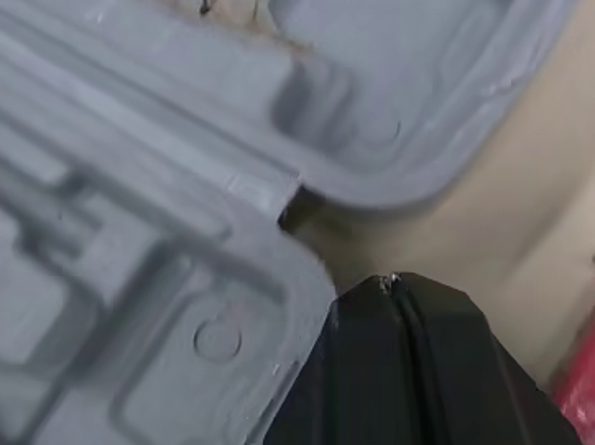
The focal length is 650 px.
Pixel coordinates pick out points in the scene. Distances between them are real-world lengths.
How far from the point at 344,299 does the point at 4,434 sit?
0.064 metres

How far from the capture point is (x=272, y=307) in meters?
0.104

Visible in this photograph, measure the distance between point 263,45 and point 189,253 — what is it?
0.133 feet

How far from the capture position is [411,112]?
12.1 cm

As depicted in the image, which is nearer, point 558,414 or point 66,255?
point 558,414

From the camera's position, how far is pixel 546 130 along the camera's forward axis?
11.6cm

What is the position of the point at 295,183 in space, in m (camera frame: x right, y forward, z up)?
(0.000, 0.103, 0.006)

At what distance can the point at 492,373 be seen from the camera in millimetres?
68

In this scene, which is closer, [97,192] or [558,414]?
[558,414]

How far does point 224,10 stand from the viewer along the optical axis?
0.136m

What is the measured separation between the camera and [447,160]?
10.6cm

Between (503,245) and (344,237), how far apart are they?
0.028 m

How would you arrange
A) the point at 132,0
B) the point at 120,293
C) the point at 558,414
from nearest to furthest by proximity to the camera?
the point at 558,414, the point at 120,293, the point at 132,0

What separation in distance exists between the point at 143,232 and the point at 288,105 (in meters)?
0.033

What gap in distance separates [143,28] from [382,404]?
0.292 ft

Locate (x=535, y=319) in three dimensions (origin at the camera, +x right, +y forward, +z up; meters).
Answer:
(0.040, 0.107, -0.016)

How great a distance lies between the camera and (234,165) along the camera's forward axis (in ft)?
0.347

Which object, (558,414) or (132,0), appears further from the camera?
(132,0)

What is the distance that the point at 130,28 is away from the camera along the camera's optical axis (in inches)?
4.90

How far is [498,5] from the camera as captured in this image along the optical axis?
0.410 ft

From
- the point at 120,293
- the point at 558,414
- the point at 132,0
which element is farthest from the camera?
the point at 132,0

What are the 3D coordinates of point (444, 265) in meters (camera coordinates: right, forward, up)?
(0.026, 0.112, -0.007)

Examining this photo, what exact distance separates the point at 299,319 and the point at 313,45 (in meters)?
0.061
